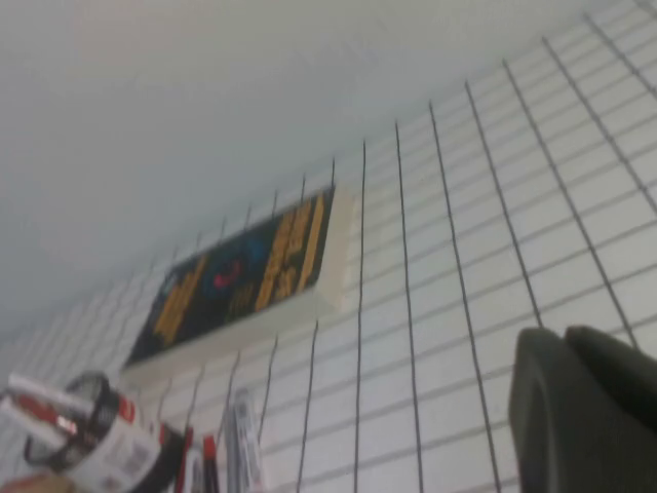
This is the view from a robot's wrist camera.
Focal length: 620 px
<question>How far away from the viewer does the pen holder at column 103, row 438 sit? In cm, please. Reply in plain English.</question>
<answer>The range from the camera to the pen holder at column 103, row 438 is 48.2 cm.</answer>
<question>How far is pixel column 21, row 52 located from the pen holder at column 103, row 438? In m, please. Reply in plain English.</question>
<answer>From pixel column 21, row 52 to the pen holder at column 103, row 438 it is 0.472 m.</answer>
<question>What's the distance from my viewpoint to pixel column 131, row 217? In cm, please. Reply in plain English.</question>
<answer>Pixel column 131, row 217 sits 85.8 cm from the camera.</answer>
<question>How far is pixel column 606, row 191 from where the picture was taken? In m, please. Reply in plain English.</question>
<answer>The depth of pixel column 606, row 191 is 0.446 m.</answer>
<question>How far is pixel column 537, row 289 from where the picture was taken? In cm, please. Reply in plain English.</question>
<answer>The range from the camera to pixel column 537, row 289 is 42.3 cm.</answer>
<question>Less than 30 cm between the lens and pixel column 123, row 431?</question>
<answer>no</answer>
